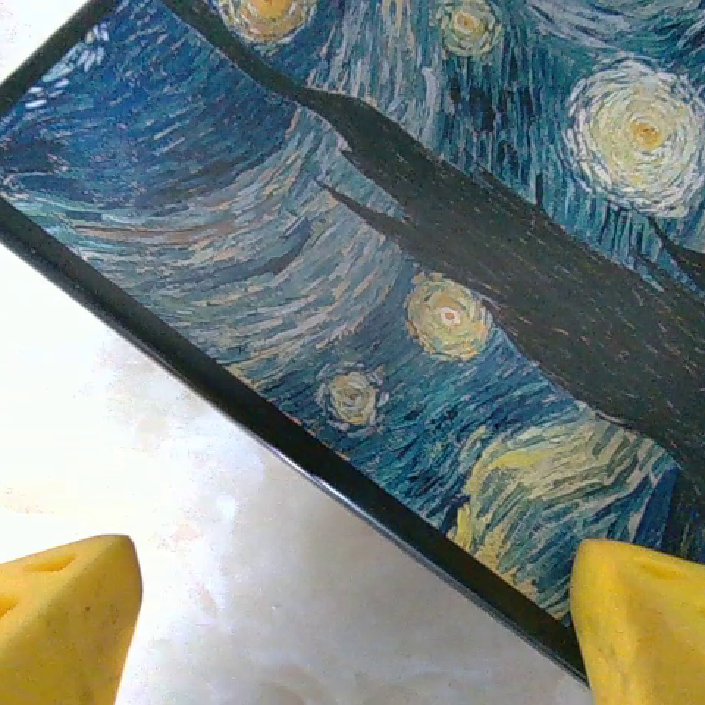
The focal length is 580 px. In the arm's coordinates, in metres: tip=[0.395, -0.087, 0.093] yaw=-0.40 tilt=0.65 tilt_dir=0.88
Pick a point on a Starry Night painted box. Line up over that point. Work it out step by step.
Starry Night painted box: at (488, 253)
Where the gripper would land: (296, 516)
Error right in the picture: about 0.020 m
Error up in the picture: about 0.052 m
Picture right, in the arm's axes = (cos(yaw), sin(yaw)) = (cos(-0.40), sin(-0.40)) = (0.921, -0.389)
Picture up, in the arm's axes = (-sin(yaw), cos(yaw)) = (0.389, 0.921)
Move = error right * picture right + error up * picture up = 0.020 * (0.921, -0.389) + 0.052 * (0.389, 0.921) = (0.039, 0.040) m
New position = tip + move = (0.395, -0.087) + (0.039, 0.040) = (0.434, -0.047) m
Length of the move = sqrt(0.039^2 + 0.040^2) = 0.056 m
Lined up before moving (within 0.02 m)? 0.056 >= 0.02, so no
